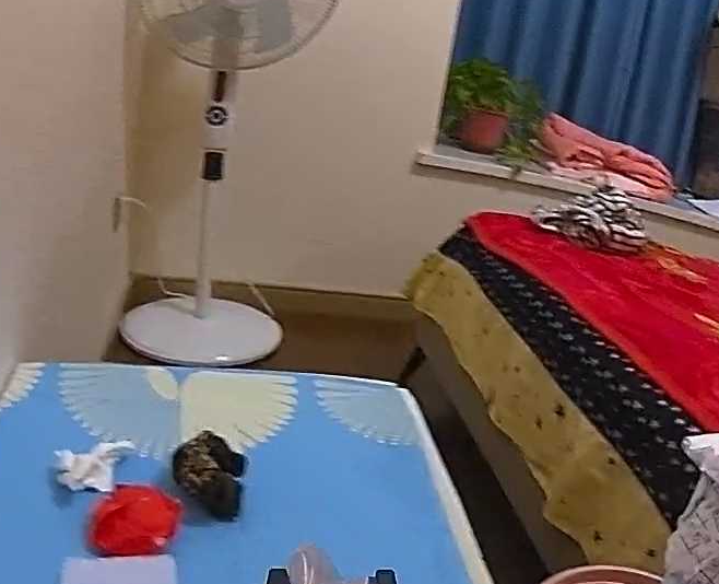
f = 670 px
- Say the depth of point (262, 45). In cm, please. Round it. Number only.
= 140
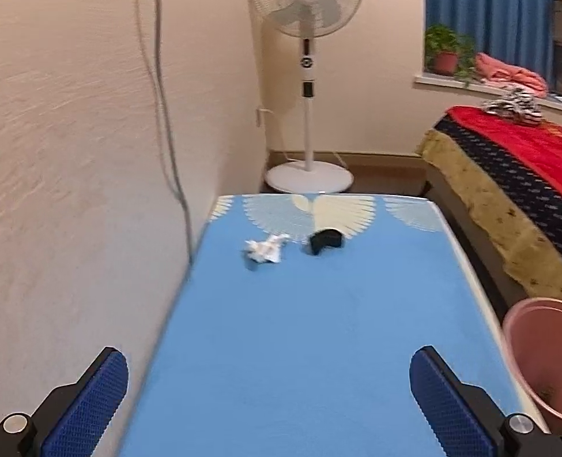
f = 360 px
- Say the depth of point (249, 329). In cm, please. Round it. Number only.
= 45
